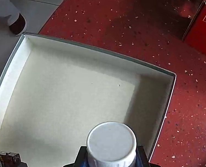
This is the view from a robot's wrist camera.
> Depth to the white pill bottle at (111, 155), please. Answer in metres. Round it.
0.09 m
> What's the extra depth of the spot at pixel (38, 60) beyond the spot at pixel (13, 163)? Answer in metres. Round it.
0.11 m
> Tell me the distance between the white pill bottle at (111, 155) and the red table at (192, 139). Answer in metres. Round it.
0.15 m
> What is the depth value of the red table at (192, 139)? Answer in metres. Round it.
0.18 m
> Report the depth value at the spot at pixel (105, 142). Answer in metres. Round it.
0.09 m
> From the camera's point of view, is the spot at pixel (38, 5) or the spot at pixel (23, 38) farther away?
the spot at pixel (38, 5)
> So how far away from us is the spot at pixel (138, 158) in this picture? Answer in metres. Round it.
0.10 m
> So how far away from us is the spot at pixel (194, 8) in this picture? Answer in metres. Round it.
0.24 m
